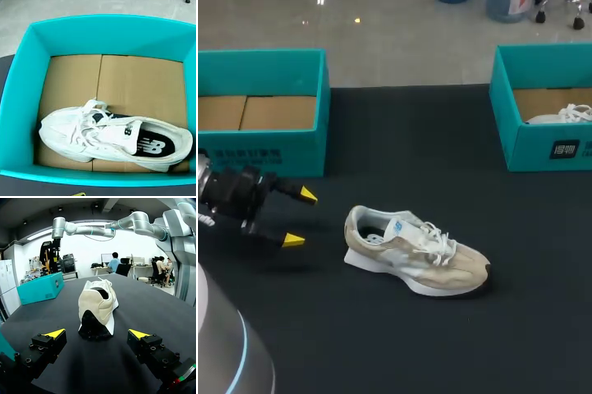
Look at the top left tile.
What is the depth separation between the spot at <100, 102> and the spot at <142, 50>, the farther of the two?
=> 7.2 cm
Of the white shoe at <112, 140> and the spot at <194, 56>, which sits deeper in the scene?
=> The spot at <194, 56>
Please tell me whether the spot at <158, 129> or the spot at <179, 1> is farther from the camera.
=> The spot at <179, 1>
Report the depth value at the spot at <58, 188>.
=> 32.4 cm
Where along the depth axis is the spot at <109, 42>, counting from the camera?
=> 37.3 cm
Between the spot at <109, 42> and the spot at <100, 102>, what's the distance?
=> 15.3 cm
